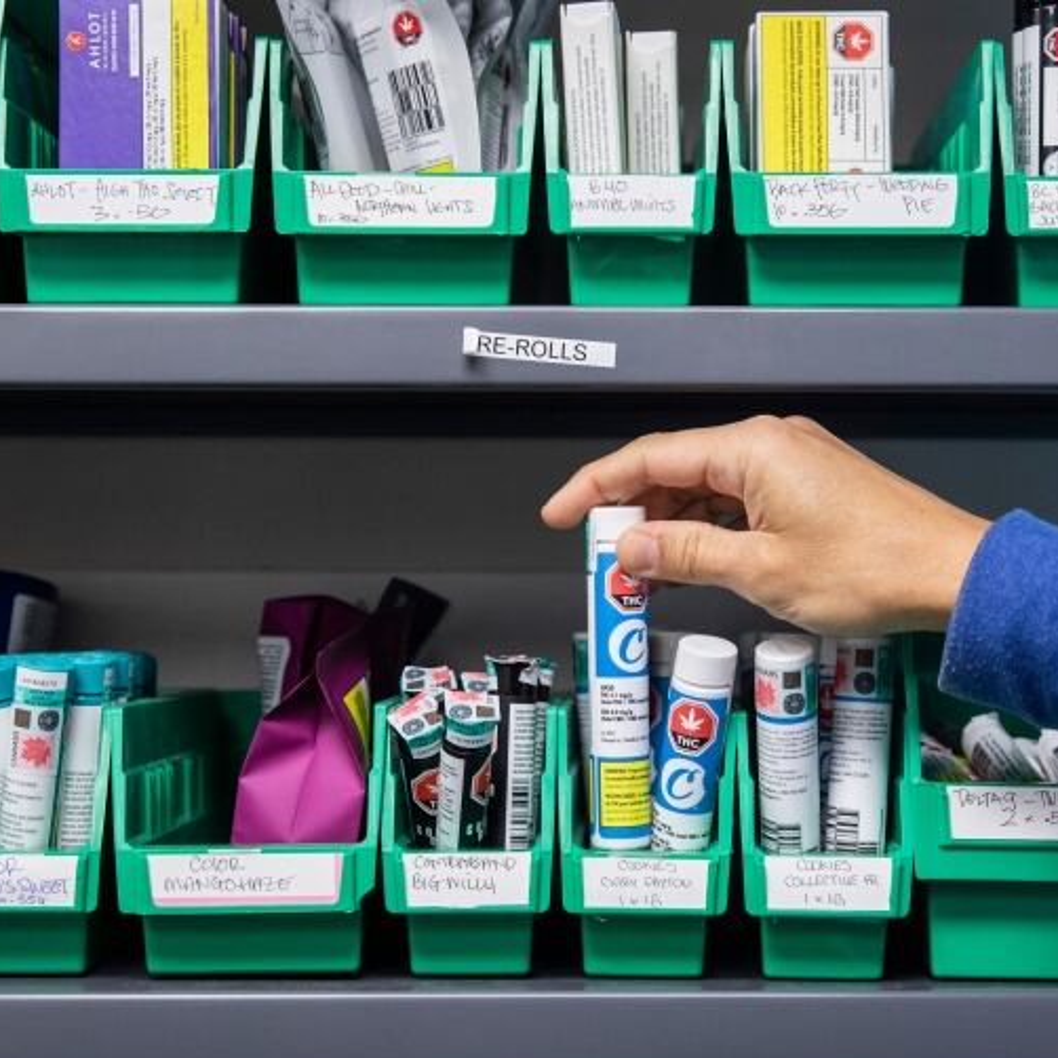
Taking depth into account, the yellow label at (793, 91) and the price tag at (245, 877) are forty-one centimetres apart.
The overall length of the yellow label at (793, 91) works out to seven centimetres.
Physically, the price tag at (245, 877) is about eight centimetres in length.
